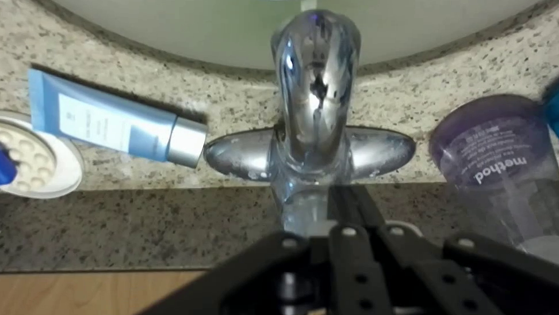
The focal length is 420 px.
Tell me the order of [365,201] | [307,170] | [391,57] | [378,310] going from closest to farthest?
[378,310]
[365,201]
[307,170]
[391,57]

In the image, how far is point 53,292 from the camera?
29.3 cm

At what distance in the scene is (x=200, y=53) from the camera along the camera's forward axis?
289 millimetres

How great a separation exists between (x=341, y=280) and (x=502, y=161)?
0.212 metres

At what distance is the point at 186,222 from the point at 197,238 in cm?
1.9

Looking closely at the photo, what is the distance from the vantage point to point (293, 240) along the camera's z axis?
0.120 meters

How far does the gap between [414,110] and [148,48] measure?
0.187 m

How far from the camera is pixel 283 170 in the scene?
0.275 meters

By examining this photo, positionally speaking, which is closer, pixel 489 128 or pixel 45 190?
pixel 489 128

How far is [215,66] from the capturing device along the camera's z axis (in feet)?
0.940

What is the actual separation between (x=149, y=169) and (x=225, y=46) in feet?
0.389

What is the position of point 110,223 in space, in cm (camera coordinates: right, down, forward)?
(-13.6, 5.3, 33.5)

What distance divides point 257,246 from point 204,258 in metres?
0.203

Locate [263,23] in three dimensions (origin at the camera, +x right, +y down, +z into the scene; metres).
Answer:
(-0.012, -0.099, 0.313)

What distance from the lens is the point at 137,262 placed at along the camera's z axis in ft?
1.014

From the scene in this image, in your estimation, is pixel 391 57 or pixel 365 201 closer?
pixel 365 201

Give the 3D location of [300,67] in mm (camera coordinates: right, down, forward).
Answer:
(10, -41, 195)

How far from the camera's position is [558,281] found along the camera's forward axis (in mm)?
104

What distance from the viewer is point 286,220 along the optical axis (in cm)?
27.2

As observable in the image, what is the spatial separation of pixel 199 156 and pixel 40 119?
0.368 ft

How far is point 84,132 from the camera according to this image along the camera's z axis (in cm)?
29.0

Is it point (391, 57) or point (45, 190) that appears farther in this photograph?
point (45, 190)

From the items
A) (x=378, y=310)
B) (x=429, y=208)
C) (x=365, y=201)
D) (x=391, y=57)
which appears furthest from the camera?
(x=429, y=208)
